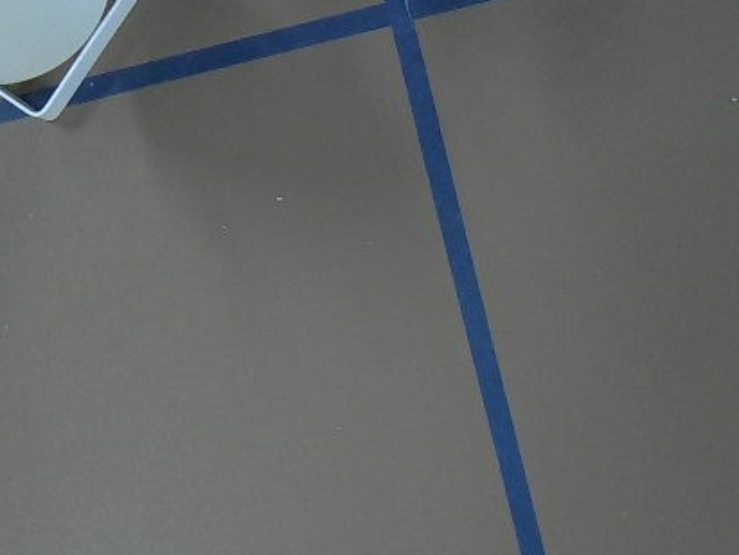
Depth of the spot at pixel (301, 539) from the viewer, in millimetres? 360 millimetres or so.
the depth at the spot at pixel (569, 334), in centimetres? Roughly 35.5 centimetres.
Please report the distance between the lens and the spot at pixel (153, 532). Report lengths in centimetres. Roughly 36.0 centimetres from the viewpoint.
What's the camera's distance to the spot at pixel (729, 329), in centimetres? The camera is 35.4 centimetres from the spot at pixel (729, 329).
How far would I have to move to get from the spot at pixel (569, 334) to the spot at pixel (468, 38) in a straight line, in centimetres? About 13.1 centimetres.
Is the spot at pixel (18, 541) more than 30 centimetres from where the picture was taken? yes
